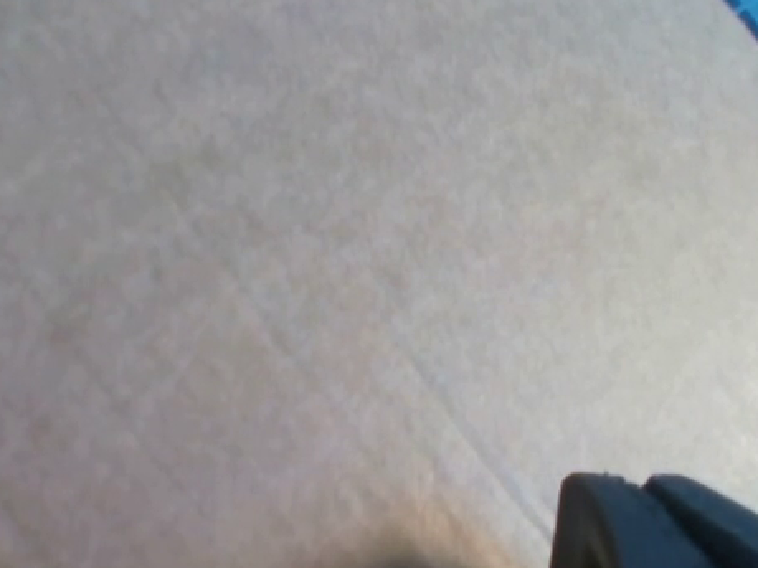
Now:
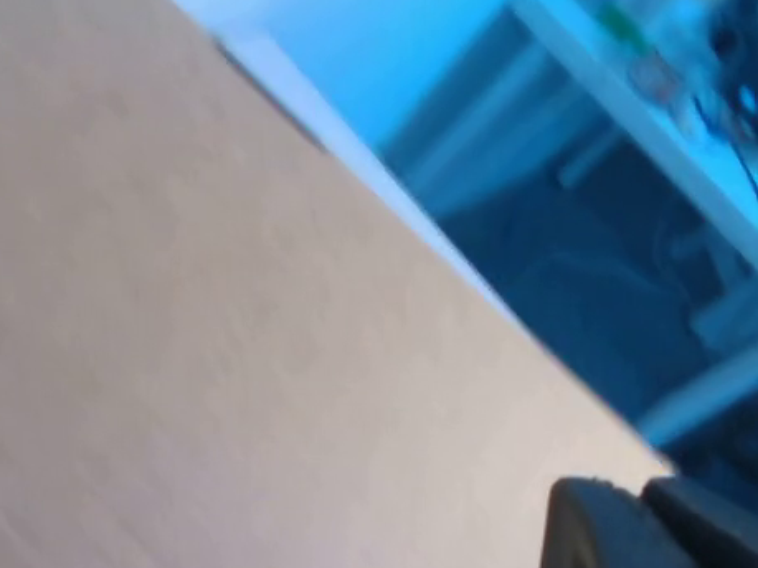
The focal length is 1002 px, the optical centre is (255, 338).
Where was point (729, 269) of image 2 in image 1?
out of view
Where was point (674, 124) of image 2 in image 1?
out of view
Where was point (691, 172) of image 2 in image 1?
out of view
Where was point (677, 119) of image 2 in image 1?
out of view
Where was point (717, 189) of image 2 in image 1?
out of view
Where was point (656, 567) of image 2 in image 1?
on the gripper
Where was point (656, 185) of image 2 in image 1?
out of view
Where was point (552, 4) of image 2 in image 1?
out of view
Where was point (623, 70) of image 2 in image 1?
out of view
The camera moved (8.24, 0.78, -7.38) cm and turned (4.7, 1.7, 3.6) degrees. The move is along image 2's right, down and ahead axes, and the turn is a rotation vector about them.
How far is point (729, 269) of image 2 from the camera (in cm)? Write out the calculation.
In image 1: out of view, so can't triangulate
Estimated depth ≈ 159.3 cm
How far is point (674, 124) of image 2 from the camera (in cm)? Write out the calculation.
In image 1: out of view, so can't triangulate
Estimated depth ≈ 93.9 cm
